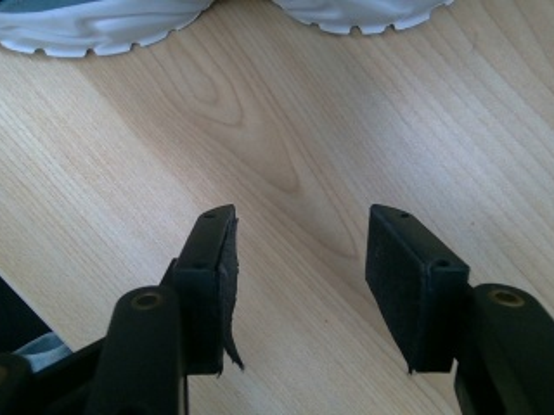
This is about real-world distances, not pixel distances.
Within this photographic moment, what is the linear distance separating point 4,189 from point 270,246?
0.114 meters

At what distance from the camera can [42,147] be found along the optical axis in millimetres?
154

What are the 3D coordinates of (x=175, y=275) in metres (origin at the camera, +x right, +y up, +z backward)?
(-0.019, -0.013, -0.071)

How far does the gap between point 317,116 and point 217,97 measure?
43 millimetres

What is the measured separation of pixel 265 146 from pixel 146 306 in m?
0.105

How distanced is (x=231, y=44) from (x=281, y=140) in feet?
0.149

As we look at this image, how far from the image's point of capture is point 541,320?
6.2cm

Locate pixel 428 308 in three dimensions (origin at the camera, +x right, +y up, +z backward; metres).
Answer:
(0.029, -0.019, -0.073)

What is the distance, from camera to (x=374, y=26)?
0.155m

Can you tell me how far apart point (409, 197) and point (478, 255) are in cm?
4.2

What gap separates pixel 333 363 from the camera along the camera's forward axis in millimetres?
169

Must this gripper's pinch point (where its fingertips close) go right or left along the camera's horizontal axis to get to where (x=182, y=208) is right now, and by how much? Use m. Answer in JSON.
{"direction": "left", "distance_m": 0.047}

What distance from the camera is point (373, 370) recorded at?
0.561 feet

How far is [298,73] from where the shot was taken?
16.0cm

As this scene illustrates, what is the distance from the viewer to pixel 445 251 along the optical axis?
0.077m

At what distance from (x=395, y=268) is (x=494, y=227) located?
112 millimetres

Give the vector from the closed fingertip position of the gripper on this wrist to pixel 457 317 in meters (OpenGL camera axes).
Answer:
(0.028, -0.015, 0.039)

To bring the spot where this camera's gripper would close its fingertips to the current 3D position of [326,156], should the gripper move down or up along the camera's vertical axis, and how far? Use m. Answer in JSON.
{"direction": "up", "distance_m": 0.028}

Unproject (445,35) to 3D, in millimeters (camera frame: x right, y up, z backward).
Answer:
(73, 75, -163)

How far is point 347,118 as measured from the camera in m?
0.162

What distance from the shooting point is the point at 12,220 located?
155 millimetres

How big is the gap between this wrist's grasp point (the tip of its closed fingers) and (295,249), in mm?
54
